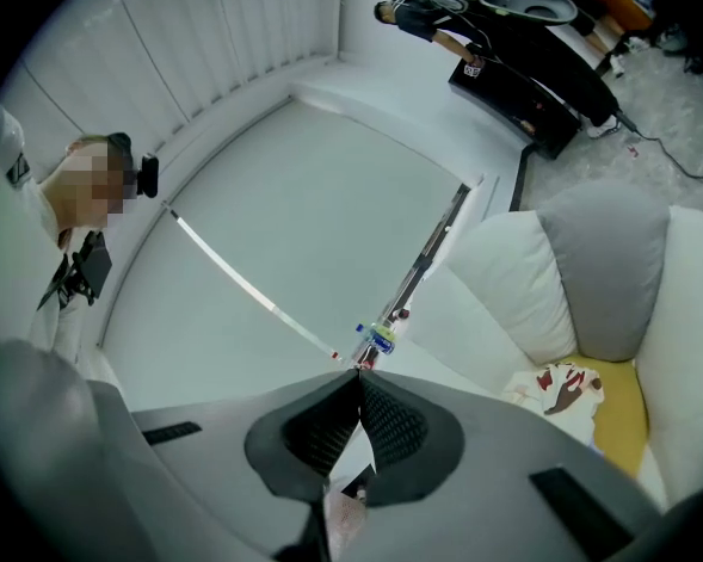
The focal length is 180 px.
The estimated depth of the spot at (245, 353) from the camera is 114.8 cm.
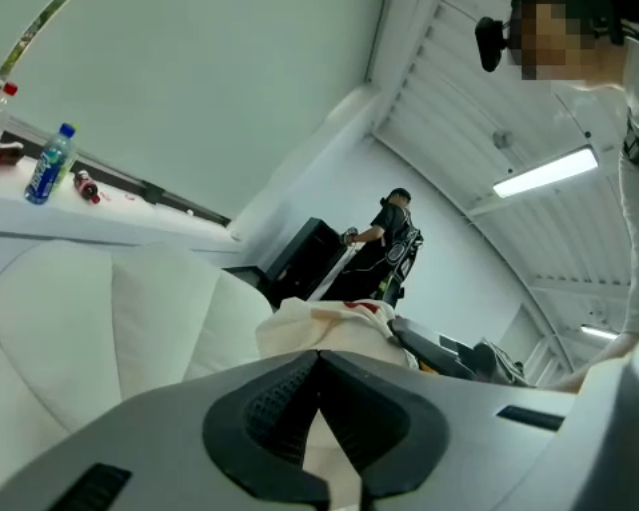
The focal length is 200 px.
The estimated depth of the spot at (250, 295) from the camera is 62.0 cm.
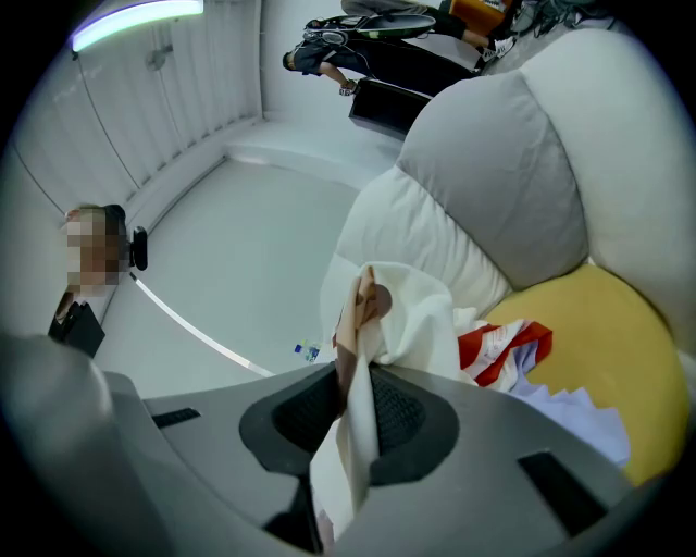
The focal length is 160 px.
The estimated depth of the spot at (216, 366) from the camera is 88.3 cm.
